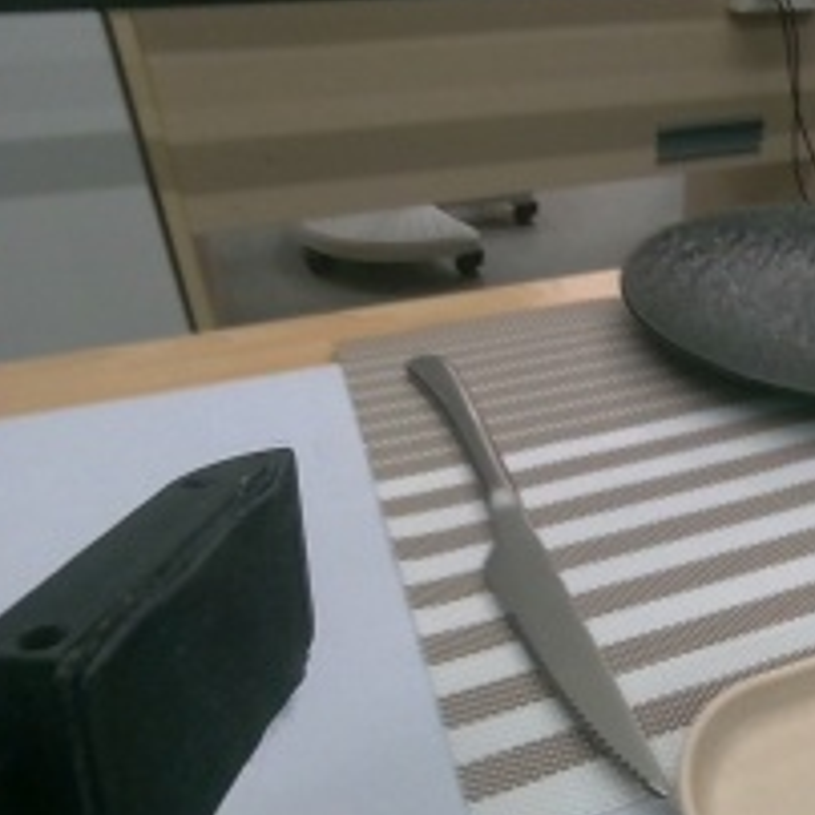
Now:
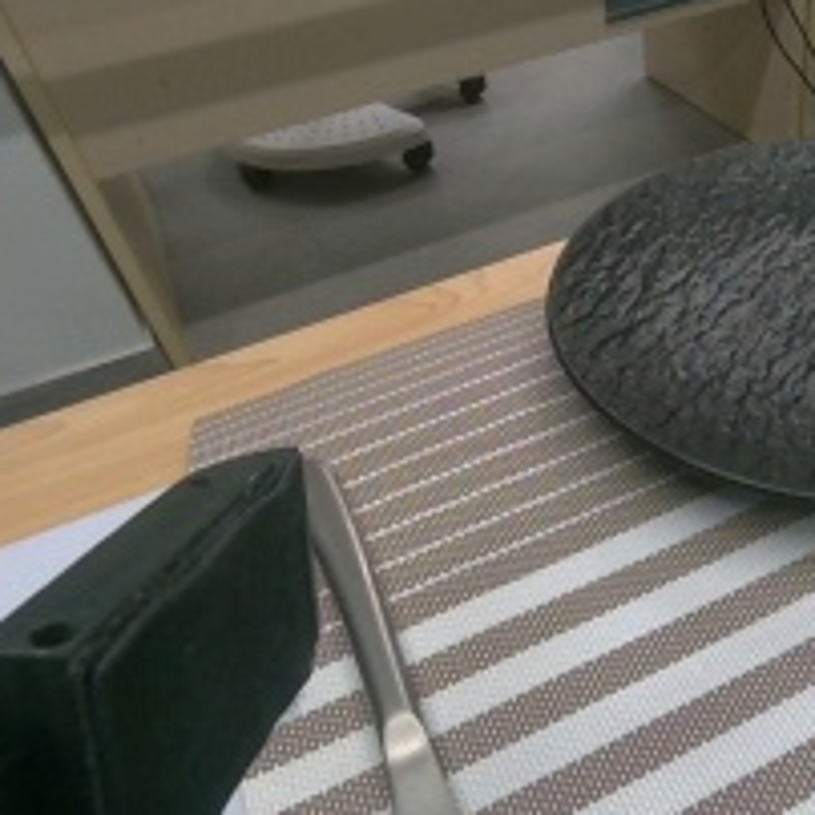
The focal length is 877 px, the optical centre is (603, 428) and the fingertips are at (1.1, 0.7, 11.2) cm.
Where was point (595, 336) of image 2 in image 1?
[658, 298]
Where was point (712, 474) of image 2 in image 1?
[741, 379]
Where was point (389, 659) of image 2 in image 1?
[495, 466]
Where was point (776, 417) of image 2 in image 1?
[791, 349]
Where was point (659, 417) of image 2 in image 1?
[706, 343]
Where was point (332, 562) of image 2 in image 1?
[453, 415]
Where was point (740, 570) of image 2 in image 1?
[755, 444]
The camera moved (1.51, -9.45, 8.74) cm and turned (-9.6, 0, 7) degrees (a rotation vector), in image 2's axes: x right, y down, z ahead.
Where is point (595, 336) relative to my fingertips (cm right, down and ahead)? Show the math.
Match in image 1: (658, 298)
Lens distortion: small
Corrected for the turn = (658, 298) rotated by (9.6, 0, -7) degrees = (634, 137)
Parallax in y = 137 − 336 = -199 px
Pixels from centre = 137 − 428 = -291 px
Depth = (focal length × move down − pixels from centre × move ahead) / parallax = (877 × (-9.45) − (-291) × 8.74) / (-199) = (-8287.65 − (-2543.34)) / (-199) = -5744.31 / (-199) = 28.9 cm
Right of the camera = (x − centre x) × depth / focal length = (595 − 603) × 28.9 / 877 = -0.3 cm
Down from the camera = (y − centre y) × depth / focal length = (336 − 428) × 28.9 / 877 = -3.0 cm
From the fingertips = (right, down, depth) − fingertips = (-0.3, -3.0, 28.9) − (1.1, 0.7, 11.2) = (-1.4, -3.7, 17.7) cm
If I closed now, would that point be between the fingertips? no
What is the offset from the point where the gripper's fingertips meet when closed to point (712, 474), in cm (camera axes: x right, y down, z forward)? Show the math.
Match in image 1: (741, 379)
Lens distortion: small
Corrected for the turn = (741, 379) rotated by (9.6, 0, -7) degrees = (728, 212)
Parallax in y = 212 − 474 = -262 px
Pixels from centre = 212 − 428 = -216 px
Depth = (focal length × move down − pixels from centre × move ahead) / parallax = (877 × (-9.45) − (-216) × 8.74) / (-262) = (-8287.65 − (-1887.84)) / (-262) = -6399.81 / (-262) = 24.4 cm
Right of the camera = (x − centre x) × depth / focal length = (712 − 603) × 24.4 / 877 = 3.0 cm
Down from the camera = (y − centre y) × depth / focal length = (474 − 428) × 24.4 / 877 = 1.3 cm
From the fingertips = (right, down, depth) − fingertips = (3.0, 1.3, 24.4) − (1.1, 0.7, 11.2) = (1.9, 0.6, 13.2) cm
If I closed now, would that point be between the fingertips? no
